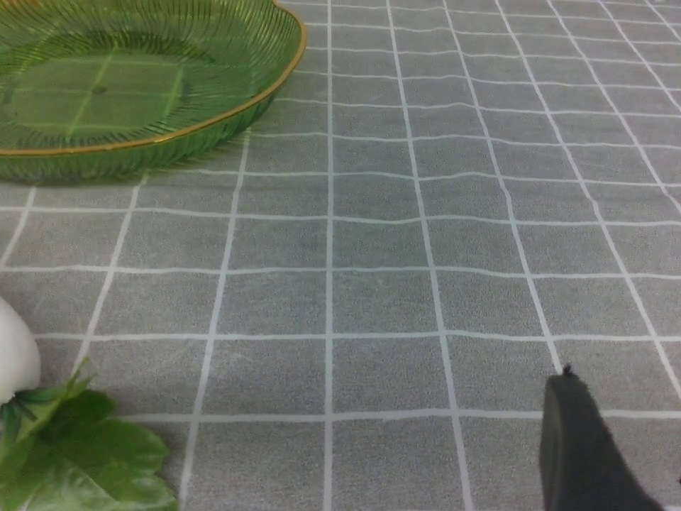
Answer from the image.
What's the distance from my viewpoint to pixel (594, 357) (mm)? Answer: 263 mm
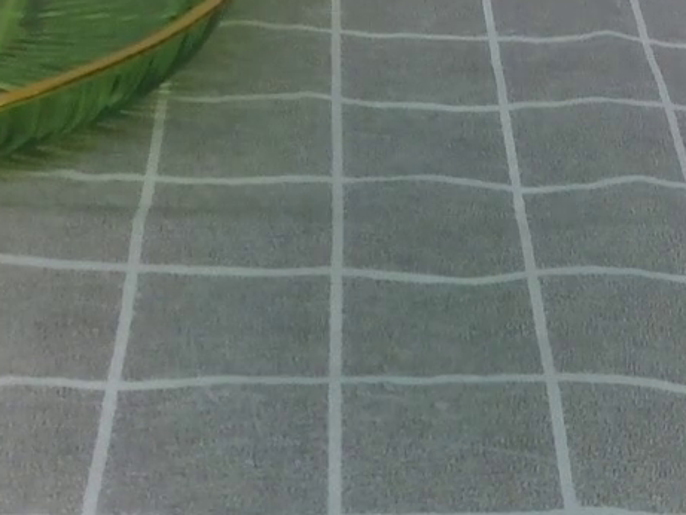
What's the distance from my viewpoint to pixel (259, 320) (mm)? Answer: 315 mm
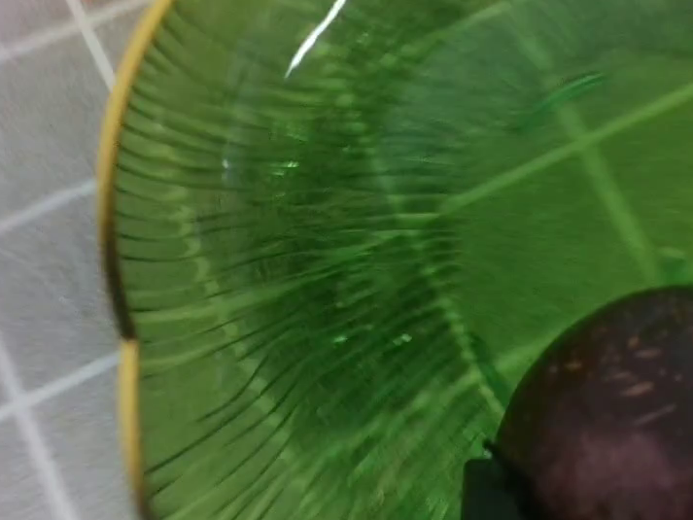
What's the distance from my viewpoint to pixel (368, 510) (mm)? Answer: 204 mm
